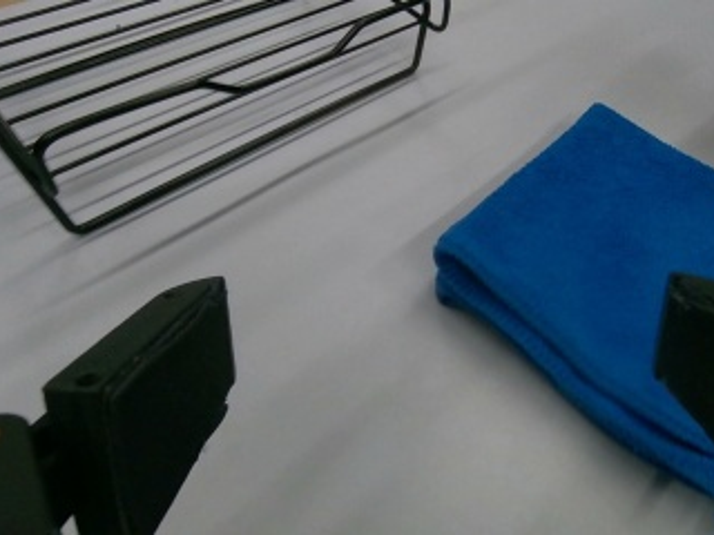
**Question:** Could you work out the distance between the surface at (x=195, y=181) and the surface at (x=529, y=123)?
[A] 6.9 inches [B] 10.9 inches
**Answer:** A

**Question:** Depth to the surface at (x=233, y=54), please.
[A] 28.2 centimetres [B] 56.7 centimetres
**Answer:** A

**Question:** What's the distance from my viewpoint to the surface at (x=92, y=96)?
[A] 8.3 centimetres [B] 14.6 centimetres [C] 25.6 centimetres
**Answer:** C

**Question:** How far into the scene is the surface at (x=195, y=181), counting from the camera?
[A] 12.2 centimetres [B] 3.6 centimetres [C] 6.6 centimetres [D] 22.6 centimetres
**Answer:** D

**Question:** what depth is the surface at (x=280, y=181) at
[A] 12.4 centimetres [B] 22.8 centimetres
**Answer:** B

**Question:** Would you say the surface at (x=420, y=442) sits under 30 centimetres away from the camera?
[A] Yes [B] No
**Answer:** A

